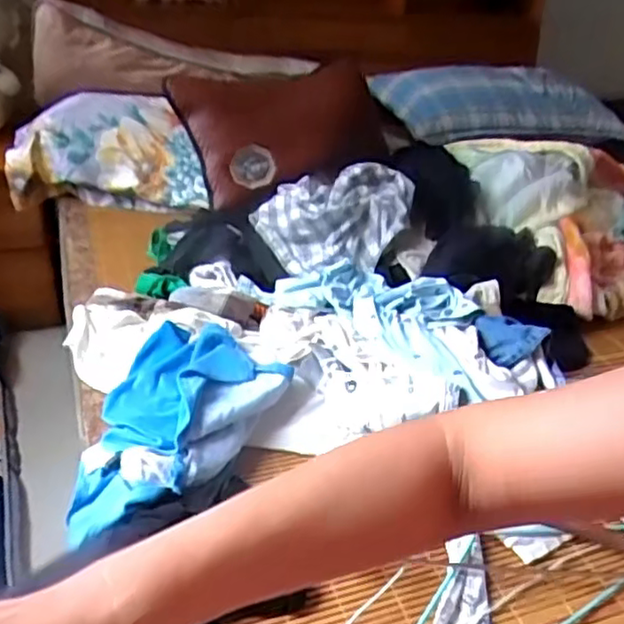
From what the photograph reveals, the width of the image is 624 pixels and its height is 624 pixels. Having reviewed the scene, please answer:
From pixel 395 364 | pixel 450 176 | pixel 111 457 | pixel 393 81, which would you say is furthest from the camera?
pixel 393 81

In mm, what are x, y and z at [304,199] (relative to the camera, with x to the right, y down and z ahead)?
(-12, -182, 1082)

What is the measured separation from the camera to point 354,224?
106.4 cm

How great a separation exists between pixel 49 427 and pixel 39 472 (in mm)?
131

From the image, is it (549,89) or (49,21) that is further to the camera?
(549,89)

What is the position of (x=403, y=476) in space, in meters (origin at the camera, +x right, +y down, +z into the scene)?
(0.048, 0.086, 0.349)

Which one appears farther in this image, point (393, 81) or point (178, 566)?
point (393, 81)

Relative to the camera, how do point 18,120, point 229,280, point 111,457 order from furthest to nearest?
point 18,120
point 229,280
point 111,457

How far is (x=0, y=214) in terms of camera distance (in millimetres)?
1429

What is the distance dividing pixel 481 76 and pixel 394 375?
1.264 meters

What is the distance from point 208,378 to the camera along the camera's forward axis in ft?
2.668

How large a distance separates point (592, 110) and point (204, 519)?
203.6 centimetres

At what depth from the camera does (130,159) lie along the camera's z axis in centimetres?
124.0

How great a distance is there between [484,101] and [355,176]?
864 mm

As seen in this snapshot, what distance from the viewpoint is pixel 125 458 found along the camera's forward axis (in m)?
0.734

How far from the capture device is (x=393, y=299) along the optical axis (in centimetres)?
90.7

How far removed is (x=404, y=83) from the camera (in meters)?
1.741

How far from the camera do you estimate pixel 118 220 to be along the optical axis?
48.85 inches

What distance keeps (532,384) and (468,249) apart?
28.1 cm

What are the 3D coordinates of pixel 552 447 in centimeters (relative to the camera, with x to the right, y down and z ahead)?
(11.8, 6.6, 32.8)

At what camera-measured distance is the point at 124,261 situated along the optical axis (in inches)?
45.44

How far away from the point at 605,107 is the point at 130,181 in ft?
5.017

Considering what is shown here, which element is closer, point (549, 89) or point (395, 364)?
point (395, 364)
